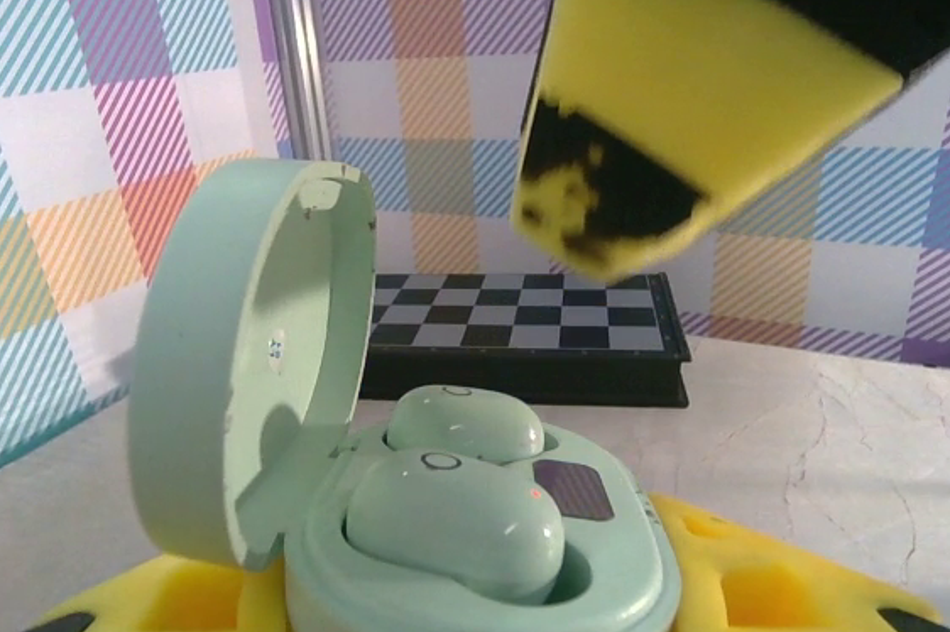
In a left-right flipped copy of this picture, which side would the lid be on relative to the earbud @ column 450, row 516, right or left?
Answer: right
Leave the rightmost of the two items and take the other. Which one gets taken, the earbud @ column 450, row 516 or the lid?
Answer: the lid
